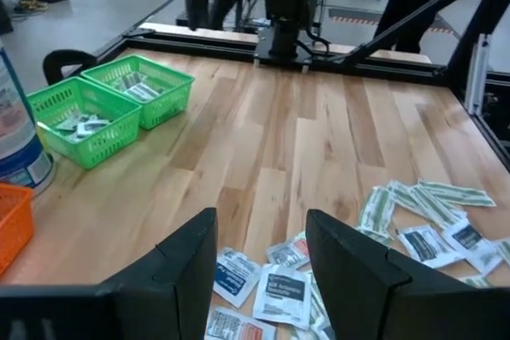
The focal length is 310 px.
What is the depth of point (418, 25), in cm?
59.9
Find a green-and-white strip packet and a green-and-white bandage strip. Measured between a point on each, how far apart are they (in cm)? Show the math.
Green-and-white strip packet: at (467, 196), depth ~ 40.7 cm
Green-and-white bandage strip: at (441, 213), depth ~ 37.9 cm
Offset in the image plane ~ 5.7 cm
Depth offset = 40.7 - 37.9 = 2.8 cm
Straight-line distance = sqrt(offset in the image plane**2 + depth offset**2) = sqrt(5.7**2 + 2.8**2) = 6.4 cm
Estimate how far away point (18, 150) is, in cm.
32.9
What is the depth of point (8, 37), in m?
3.035
